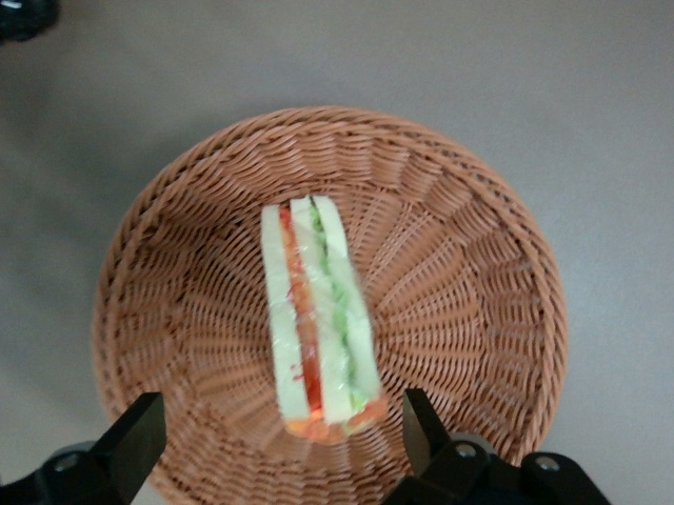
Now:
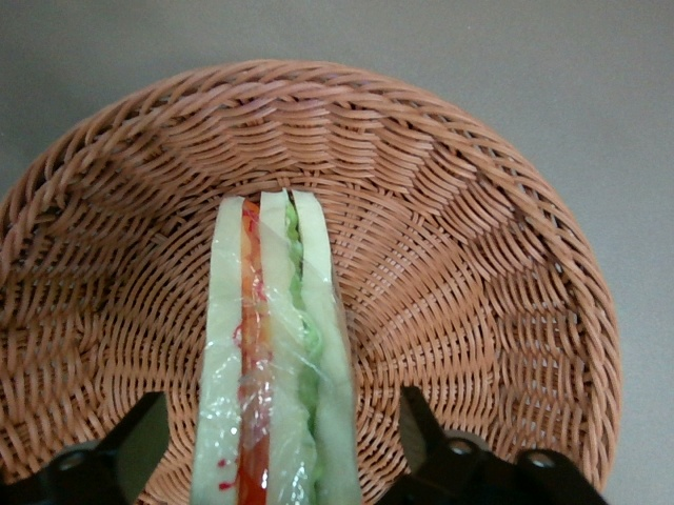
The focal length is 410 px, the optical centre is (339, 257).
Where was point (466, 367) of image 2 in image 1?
[456, 314]
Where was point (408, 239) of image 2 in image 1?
[402, 222]
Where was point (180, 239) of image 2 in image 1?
[234, 240]
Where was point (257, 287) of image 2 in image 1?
[298, 265]
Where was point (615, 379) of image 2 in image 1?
[560, 306]
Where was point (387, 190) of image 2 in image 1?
[382, 188]
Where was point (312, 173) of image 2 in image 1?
[325, 181]
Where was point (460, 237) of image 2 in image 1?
[441, 216]
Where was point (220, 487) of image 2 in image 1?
[293, 379]
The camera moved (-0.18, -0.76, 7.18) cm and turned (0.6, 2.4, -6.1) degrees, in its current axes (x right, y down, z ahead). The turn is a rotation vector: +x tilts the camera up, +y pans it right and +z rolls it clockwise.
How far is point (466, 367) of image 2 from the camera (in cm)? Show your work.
Same point in image 1: (456, 314)
Lens distortion: small
With the camera's turn undone = (456, 314) rotated by (-0.6, -2.4, 6.1) degrees = (431, 329)
Shift in y = 329 - 367 = -38 px
Pixels from centre = 329 - 257 = 72 px
Depth = (focal length * move down - pixels from centre * move ahead) / shift = (410 * (-0.76) - 72 * 7.18) / (-38) = (-311.6 - 516.96) / (-38) = -828.56 / (-38) = 21.8 cm
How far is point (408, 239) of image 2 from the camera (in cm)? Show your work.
Same point in image 1: (402, 222)
Lens distortion: small
With the camera's turn undone = (402, 222) rotated by (-0.6, -2.4, 6.1) degrees = (388, 232)
Shift in x = 388 - 408 = -20 px
Pixels from centre = 388 - 339 = 49 px
Depth = (focal length * move right - pixels from centre * move ahead) / shift = (410 * (-0.18) - 49 * 7.18) / (-20) = (-73.8 - 351.82) / (-20) = -425.62 / (-20) = 21.3 cm
